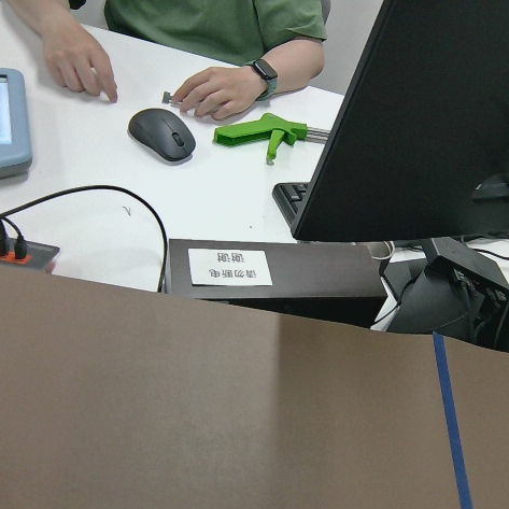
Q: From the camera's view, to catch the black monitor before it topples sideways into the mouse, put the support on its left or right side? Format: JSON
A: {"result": "left"}
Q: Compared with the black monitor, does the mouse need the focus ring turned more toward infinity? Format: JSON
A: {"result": "yes"}
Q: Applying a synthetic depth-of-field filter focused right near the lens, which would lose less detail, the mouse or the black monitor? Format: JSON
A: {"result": "the black monitor"}
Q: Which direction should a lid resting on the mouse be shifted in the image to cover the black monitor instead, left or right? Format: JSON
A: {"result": "right"}
